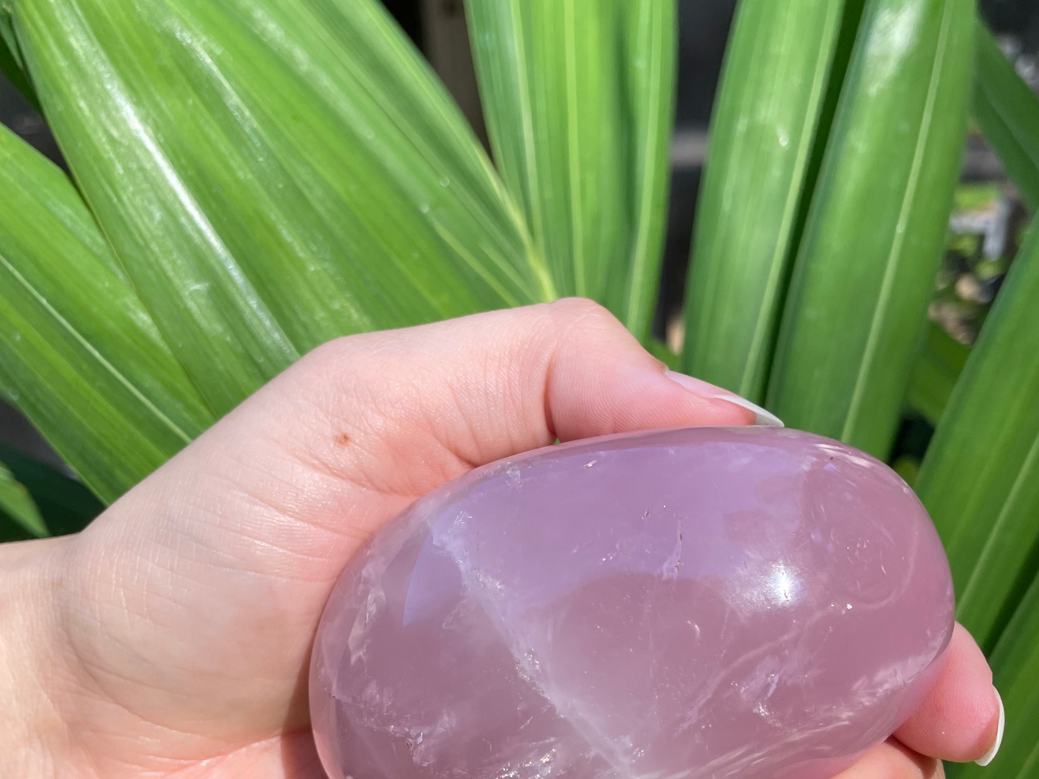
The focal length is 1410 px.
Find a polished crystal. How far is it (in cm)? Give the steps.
Pixel: (625, 641)
Edges: (315, 720), (945, 562)
Size in the image = sqrt((945 - 315)^2 + (720 - 562)^2) = 650 px
True size ≈ 8.2 cm
Distance = focal length * true size / size in the image = 1410 * 8.2 / 650 = 17.8 cm
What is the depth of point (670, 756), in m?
0.18
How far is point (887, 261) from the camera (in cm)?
23.6
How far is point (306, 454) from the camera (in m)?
0.21
